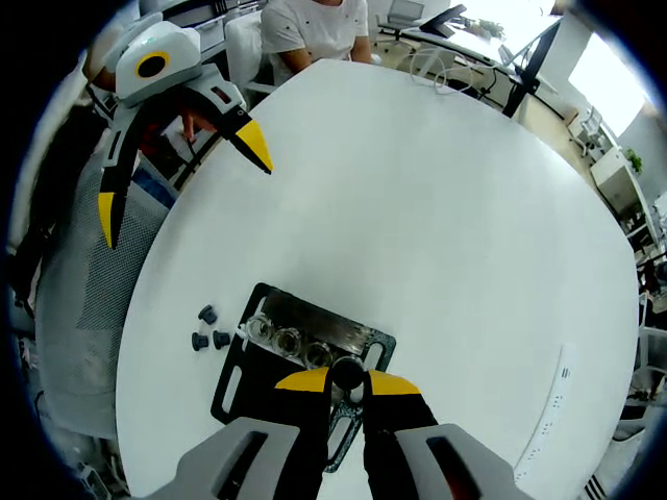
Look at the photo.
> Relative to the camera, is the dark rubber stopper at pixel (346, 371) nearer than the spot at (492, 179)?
Yes
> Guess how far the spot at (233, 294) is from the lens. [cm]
19.5 cm
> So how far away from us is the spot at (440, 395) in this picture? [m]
0.167 m
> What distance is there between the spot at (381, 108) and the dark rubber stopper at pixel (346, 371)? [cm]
35.3 cm
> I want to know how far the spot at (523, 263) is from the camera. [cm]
20.8 cm
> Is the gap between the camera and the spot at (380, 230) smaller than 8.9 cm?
No
